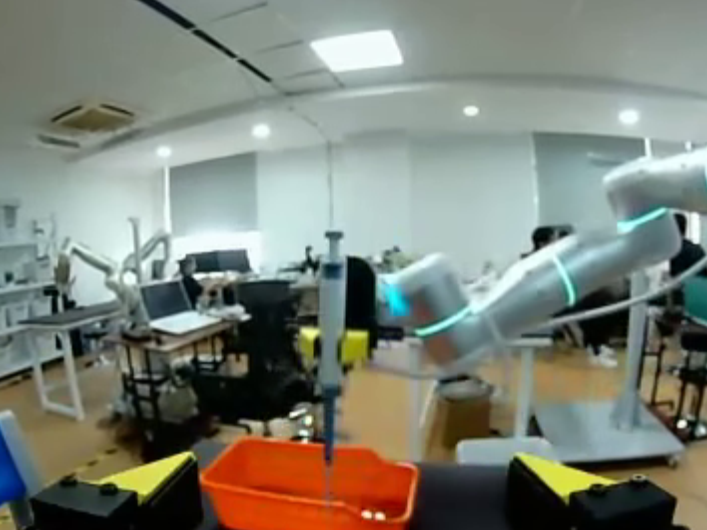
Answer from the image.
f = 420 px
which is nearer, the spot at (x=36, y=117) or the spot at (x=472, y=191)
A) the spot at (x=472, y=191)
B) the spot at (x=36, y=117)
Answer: B
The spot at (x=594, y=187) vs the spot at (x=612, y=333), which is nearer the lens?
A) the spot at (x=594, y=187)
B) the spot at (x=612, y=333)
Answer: B
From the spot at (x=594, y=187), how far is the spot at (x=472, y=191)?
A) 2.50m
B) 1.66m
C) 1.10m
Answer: B
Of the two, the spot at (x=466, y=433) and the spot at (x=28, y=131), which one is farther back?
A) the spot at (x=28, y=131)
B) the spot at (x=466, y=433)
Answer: A
